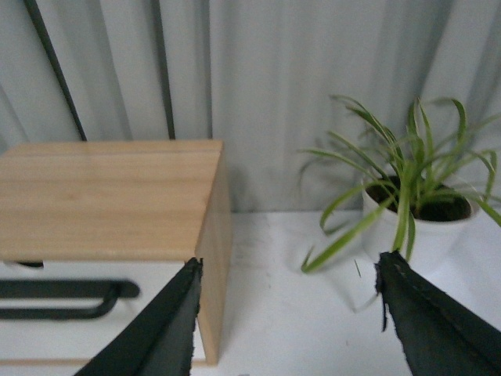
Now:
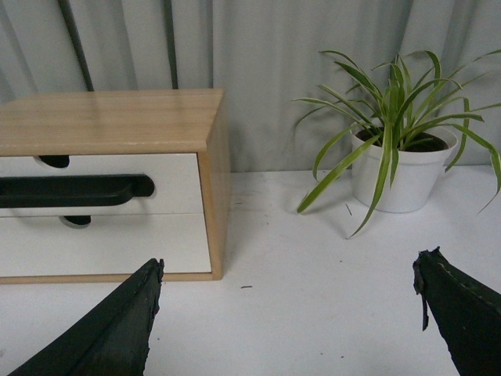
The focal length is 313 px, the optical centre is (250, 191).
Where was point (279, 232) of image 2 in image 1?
[282, 298]
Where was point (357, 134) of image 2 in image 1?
[369, 188]
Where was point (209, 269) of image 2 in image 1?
[203, 358]
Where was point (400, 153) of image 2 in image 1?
[417, 221]
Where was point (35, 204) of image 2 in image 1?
[7, 313]
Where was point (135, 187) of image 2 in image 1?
[116, 295]
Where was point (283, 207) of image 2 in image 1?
[287, 264]
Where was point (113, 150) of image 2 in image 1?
[90, 258]
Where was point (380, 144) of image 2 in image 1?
[395, 207]
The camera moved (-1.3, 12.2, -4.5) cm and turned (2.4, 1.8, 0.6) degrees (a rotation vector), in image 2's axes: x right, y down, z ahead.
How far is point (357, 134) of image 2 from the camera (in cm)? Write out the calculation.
In image 1: (369, 188)
Lens distortion: small
Without the rotation = (369, 188) rotated by (-2.4, -1.8, -0.6) degrees = (358, 200)
Disparity in y = 200 - 134 = 66 px
Pixels from centre = 200 - 191 = 9 px
Depth = (focal length * move down - pixels from centre * move ahead) / disparity = (313 * 12.2 - 9 * (-4.5)) / 66 = (3818.6 - (-40.5)) / 66 = 3859.1 / 66 = 58.5 cm
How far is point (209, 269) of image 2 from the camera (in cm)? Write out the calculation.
In image 1: (203, 358)
Lens distortion: small
Without the rotation = (203, 358) rotated by (-2.4, -1.8, -0.6) degrees = (194, 377)
Disparity in y = 377 - 269 = 108 px
Pixels from centre = 377 - 191 = 186 px
Depth = (focal length * move down - pixels from centre * move ahead) / disparity = (313 * 12.2 - 186 * (-4.5)) / 108 = (3818.6 - (-837)) / 108 = 4655.6 / 108 = 43.1 cm
